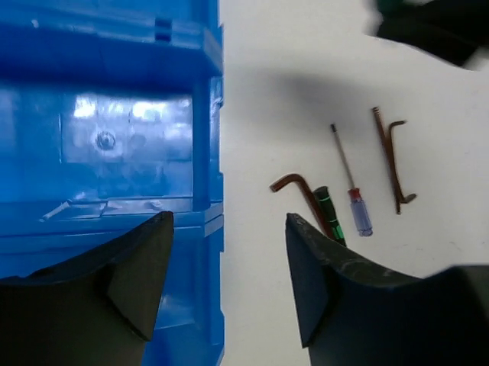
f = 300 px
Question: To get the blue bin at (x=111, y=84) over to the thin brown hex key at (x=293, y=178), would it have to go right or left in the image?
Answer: right

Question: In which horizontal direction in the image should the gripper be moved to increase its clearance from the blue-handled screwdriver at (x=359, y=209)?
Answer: left

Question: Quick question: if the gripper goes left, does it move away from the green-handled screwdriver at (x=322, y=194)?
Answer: yes

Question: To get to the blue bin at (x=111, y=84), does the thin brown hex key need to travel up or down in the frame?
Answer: up

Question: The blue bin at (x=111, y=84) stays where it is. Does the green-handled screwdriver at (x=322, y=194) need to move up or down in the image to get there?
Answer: up

